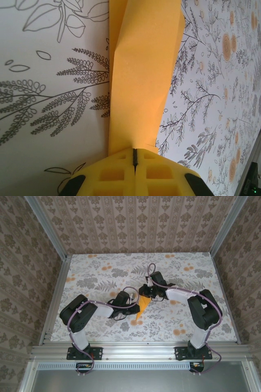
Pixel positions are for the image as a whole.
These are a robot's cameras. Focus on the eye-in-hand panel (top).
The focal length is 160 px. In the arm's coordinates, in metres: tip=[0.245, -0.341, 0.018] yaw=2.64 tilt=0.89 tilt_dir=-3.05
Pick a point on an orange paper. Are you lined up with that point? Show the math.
Orange paper: at (143, 81)
Going straight down, the gripper lands at: (128, 154)
Error right in the image ~ -0.002 m
Error up in the image ~ 0.043 m
Image right, in the arm's axes = (cos(yaw), sin(yaw)) = (cos(2.64), sin(2.64)) = (-0.877, 0.481)
Image up, in the arm's axes = (-sin(yaw), cos(yaw)) = (-0.481, -0.877)
Move = error right * image right + error up * image up = -0.002 * (-0.877, 0.481) + 0.043 * (-0.481, -0.877) = (-0.019, -0.039) m
Target = tip + move = (0.245, -0.341) + (-0.019, -0.039) = (0.226, -0.380) m
Length of the move = sqrt((-0.019)**2 + (-0.039)**2) = 0.043 m
Lined up (within 0.02 m)? 0.043 >= 0.02, so no
